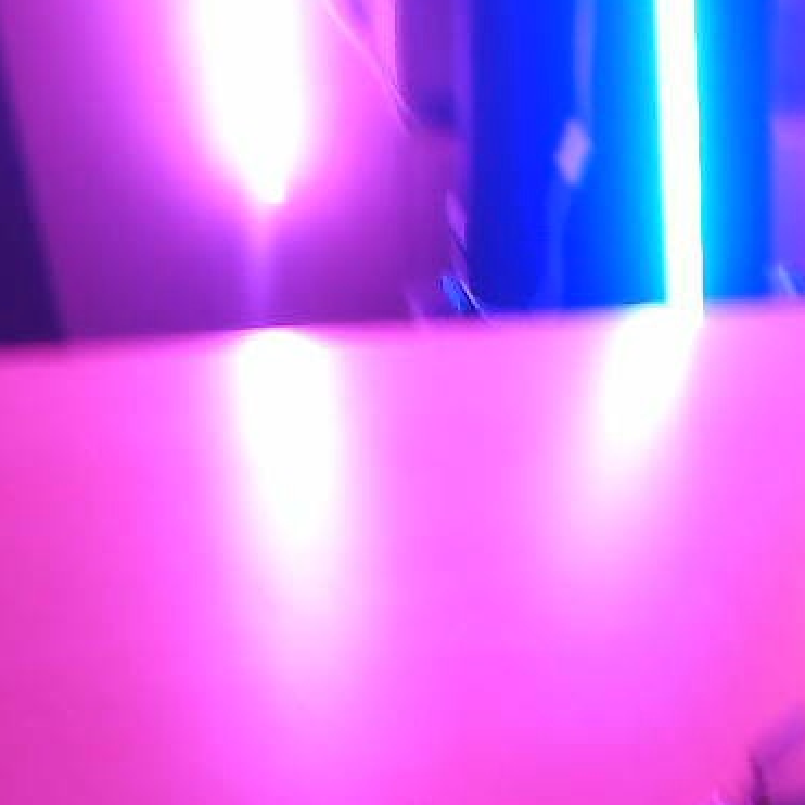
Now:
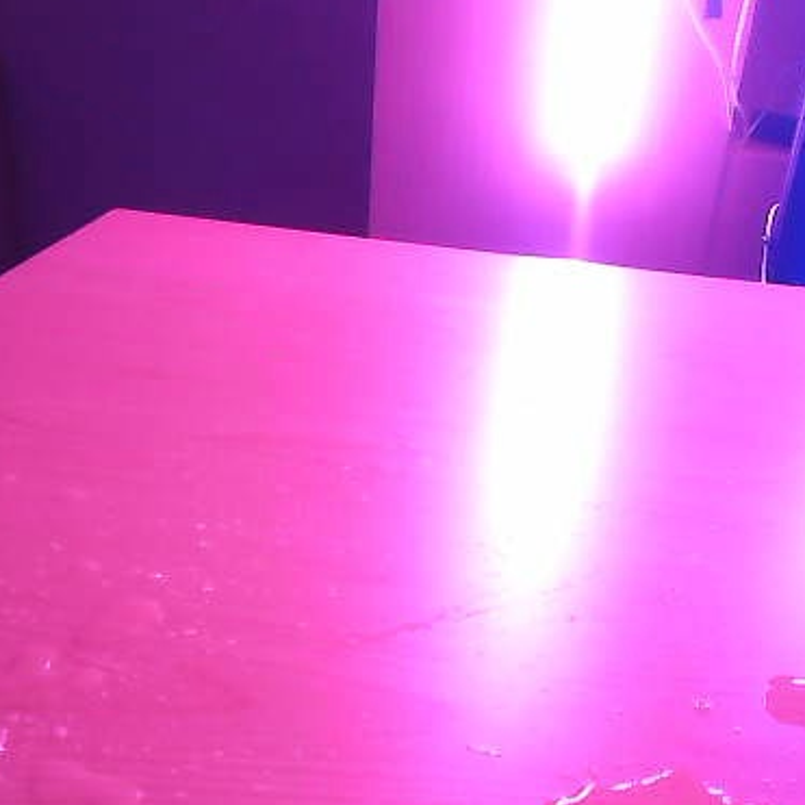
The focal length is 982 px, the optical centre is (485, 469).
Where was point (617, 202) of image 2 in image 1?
[315, 214]
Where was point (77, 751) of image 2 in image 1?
out of view
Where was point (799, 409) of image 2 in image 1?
[495, 493]
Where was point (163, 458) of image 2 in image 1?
out of view
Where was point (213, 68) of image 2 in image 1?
out of view
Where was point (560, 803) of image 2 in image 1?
out of view
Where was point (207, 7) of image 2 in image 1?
out of view
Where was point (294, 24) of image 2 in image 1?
out of view
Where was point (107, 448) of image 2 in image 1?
out of view
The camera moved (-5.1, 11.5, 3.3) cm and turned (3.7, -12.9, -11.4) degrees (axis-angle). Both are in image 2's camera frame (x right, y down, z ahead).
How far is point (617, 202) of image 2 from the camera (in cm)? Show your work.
Match in image 1: (315, 214)
Lens distortion: small
Without the rotation = (315, 214) rotated by (-3.7, 12.9, 11.4) degrees = (584, 276)
Disparity in y = 276 - 202 = 74 px
Pixels from centre = 276 - 469 = -193 px
Depth = (focal length * move down - pixels from centre * move ahead) / disparity = (982 * 11.5 - (-193) * 3.3) / 74 = (11293 - (-636.9)) / 74 = 11929.9 / 74 = 161.2 cm
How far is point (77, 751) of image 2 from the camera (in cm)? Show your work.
Match in image 1: out of view, so can't triangulate
Depth by eye ≈ 31.5 cm
